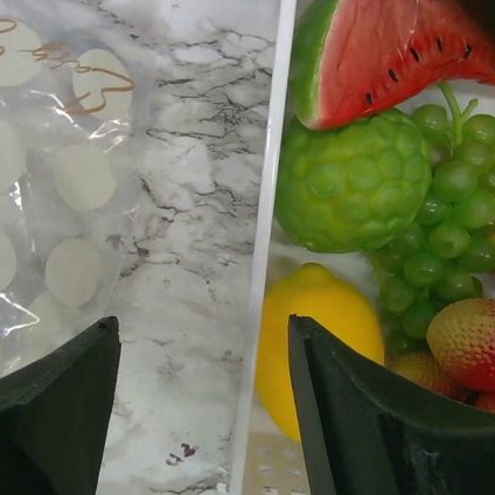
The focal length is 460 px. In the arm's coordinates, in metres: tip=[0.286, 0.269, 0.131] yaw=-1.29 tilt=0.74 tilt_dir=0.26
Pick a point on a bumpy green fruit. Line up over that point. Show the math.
Bumpy green fruit: at (348, 179)
Where the gripper would land: (211, 276)
Offset right in the picture ≈ 0.057 m
Offset up in the picture ≈ 0.049 m
Picture right, in the arm's axes = (cos(yaw), sin(yaw)) = (cos(-1.29), sin(-1.29)) = (0.277, -0.961)
Picture up, in the arm's axes = (-sin(yaw), cos(yaw)) = (0.961, 0.277)
Move = offset right × picture right + offset up × picture up = 0.057 × (0.277, -0.961) + 0.049 × (0.961, 0.277) = (0.063, -0.041) m
Goal = tip + move = (0.286, 0.269) + (0.063, -0.041) = (0.349, 0.228) m
Distance to move = √(0.063² + (-0.041)²) = 0.075 m
Lined up to begin with (within 0.02 m)? 0.075 ≥ 0.02, so no
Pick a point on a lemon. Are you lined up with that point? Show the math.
Lemon: at (332, 304)
Where the gripper would land: (211, 276)
Offset right in the picture ≈ 0.057 m
Offset up in the picture ≈ -0.006 m
Picture right, in the arm's axes = (cos(yaw), sin(yaw)) = (cos(-1.29), sin(-1.29)) = (0.277, -0.961)
Picture up, in the arm's axes = (-sin(yaw), cos(yaw)) = (0.961, 0.277)
Move = offset right × picture right + offset up × picture up = 0.057 × (0.277, -0.961) + (-0.006) × (0.961, 0.277) = (0.010, -0.056) m
Goal = tip + move = (0.286, 0.269) + (0.010, -0.056) = (0.296, 0.213) m
Distance to move = √(0.010² + (-0.056)²) = 0.057 m
Lined up (within 0.02 m)? 0.057 ≥ 0.02, so no
